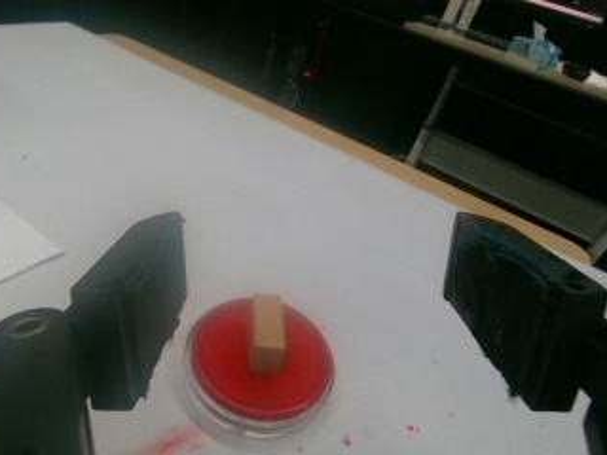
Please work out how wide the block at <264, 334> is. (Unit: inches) 0.7 inches.
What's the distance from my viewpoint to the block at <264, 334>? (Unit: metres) 0.198 metres.
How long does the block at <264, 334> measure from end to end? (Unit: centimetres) 4.0 centimetres.
